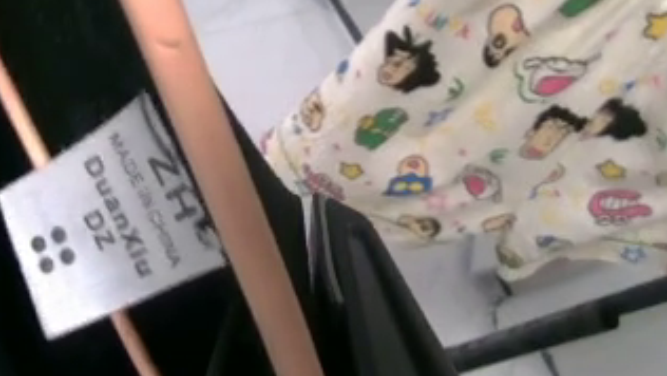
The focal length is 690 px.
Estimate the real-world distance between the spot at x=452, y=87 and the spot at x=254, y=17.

110.8 centimeters

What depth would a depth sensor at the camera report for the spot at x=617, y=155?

61.0 centimeters

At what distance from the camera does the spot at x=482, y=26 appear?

51.3 centimeters

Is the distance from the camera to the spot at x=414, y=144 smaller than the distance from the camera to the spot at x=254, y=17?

yes

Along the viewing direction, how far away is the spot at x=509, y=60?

53.2 centimeters

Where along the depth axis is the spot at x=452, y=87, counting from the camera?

56.5 centimeters

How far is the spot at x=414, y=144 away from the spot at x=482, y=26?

14.5 centimeters

